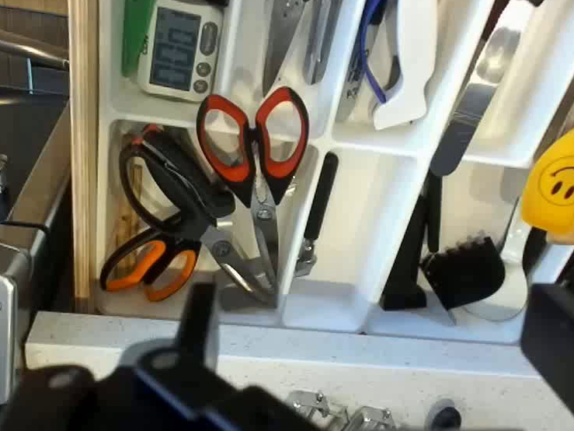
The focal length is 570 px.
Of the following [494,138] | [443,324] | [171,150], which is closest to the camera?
[171,150]

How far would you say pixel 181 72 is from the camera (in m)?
0.475

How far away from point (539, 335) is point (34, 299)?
41.9cm

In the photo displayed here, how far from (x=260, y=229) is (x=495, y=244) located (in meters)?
0.268

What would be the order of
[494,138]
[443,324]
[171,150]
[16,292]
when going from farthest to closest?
[443,324] > [494,138] > [171,150] > [16,292]

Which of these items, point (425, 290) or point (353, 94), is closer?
point (353, 94)

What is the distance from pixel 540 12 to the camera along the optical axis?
1.646 ft

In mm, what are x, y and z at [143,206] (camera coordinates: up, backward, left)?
(8, -514, 131)

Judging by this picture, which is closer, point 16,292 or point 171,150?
point 16,292

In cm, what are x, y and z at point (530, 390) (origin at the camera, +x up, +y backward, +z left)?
(-16.2, -53.4, -22.5)

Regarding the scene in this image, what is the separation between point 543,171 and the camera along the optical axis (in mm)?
527

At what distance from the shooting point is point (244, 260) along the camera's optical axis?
1.844 feet

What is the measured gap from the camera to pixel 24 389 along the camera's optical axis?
0.102 m

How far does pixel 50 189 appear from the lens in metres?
0.549

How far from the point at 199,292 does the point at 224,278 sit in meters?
0.459

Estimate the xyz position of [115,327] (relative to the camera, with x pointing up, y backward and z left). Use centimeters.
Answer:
(-9.7, -48.3, 14.9)

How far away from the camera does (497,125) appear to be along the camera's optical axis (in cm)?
55.3

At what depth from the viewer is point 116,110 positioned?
46.0cm

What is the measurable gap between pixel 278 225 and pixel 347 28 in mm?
190

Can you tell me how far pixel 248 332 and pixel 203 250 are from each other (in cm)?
11.8

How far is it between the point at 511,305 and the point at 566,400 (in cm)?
55.4

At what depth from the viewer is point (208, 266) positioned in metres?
0.597

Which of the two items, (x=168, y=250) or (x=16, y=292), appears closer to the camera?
(x=16, y=292)
